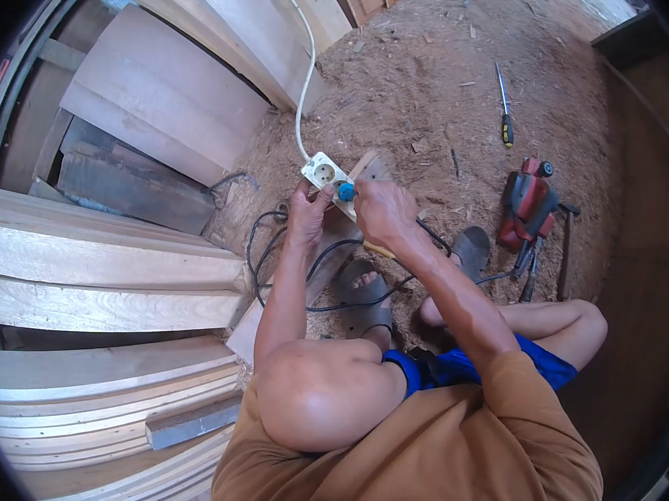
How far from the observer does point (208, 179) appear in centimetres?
66.5

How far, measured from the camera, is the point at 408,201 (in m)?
0.371

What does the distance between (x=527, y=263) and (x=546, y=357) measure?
29.3 centimetres

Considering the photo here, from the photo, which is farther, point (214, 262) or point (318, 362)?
point (214, 262)

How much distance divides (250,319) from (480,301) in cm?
48.5

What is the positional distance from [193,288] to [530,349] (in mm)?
735

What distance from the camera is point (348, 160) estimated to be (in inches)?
23.45

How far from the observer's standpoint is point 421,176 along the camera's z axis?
1.953ft

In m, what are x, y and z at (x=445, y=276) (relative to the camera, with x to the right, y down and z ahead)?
(0.150, 0.034, 0.324)

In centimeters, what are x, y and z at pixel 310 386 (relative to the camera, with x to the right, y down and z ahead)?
(-2.3, 12.7, 21.7)

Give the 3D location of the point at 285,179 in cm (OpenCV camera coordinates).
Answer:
(-12.9, -18.5, 64.5)

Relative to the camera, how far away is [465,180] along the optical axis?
58.4 centimetres

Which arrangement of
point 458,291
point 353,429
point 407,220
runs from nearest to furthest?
point 353,429
point 458,291
point 407,220

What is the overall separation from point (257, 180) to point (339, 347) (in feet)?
1.748

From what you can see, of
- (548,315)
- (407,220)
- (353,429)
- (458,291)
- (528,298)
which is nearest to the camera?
(353,429)

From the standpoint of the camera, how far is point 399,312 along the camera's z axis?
23.70 inches

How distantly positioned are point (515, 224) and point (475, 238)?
0.376 feet

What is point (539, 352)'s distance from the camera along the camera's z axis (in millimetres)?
355

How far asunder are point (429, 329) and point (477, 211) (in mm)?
327

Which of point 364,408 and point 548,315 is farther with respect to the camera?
point 548,315

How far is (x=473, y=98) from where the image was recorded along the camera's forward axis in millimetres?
560

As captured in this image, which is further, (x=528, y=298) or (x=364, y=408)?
(x=528, y=298)

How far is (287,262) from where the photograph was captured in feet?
1.454
